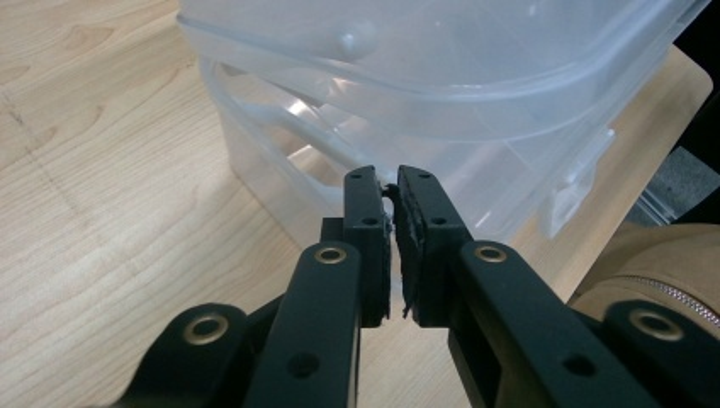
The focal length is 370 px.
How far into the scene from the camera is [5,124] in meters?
0.257

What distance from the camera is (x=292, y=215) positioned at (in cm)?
26.1

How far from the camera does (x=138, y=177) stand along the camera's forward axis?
26.3 cm

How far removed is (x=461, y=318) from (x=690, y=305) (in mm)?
276

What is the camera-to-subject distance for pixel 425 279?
0.086m

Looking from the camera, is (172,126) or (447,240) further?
(172,126)

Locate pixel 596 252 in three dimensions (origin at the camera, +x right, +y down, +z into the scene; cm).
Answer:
(21.2, 4.3, 32.7)

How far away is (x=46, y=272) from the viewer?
0.751 ft

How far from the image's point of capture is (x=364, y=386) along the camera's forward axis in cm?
24.4

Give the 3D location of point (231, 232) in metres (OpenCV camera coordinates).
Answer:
(-0.092, 0.020, 0.263)

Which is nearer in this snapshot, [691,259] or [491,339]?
[491,339]

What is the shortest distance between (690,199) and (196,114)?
1.634 m

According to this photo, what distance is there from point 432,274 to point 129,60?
32.1 centimetres

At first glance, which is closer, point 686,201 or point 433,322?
point 433,322

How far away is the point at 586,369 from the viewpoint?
51 mm

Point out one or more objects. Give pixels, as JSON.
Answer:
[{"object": "base wall", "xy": [281, 170]}]

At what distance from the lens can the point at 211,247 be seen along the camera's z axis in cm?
25.6

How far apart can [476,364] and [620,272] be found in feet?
0.993
